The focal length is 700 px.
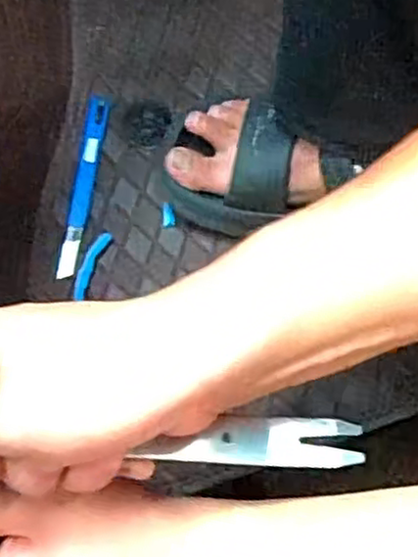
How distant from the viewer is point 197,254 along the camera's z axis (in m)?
0.577

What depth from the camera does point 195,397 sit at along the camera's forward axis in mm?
258

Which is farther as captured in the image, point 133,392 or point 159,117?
point 159,117

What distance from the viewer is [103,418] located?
9.87 inches

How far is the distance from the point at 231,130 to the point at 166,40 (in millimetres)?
128

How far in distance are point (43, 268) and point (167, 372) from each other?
0.312 metres

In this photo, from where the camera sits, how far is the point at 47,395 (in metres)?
0.253

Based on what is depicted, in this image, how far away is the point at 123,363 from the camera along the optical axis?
0.261 m

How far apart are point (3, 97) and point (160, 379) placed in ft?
1.201

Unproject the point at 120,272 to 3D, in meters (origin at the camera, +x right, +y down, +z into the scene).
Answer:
(-0.072, -0.005, 0.570)

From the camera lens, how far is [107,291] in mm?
566

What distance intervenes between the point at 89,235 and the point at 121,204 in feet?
0.127

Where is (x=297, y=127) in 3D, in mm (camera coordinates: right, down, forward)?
(63, -108, 496)

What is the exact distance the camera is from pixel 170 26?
0.614 metres

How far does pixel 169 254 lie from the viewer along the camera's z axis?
0.577 m

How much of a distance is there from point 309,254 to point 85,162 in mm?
344

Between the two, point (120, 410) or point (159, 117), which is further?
point (159, 117)

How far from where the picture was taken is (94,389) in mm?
256

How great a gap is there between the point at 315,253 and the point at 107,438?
4.10 inches

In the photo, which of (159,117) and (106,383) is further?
(159,117)

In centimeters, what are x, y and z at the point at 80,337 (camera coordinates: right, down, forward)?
(-4.9, 2.2, 26.4)
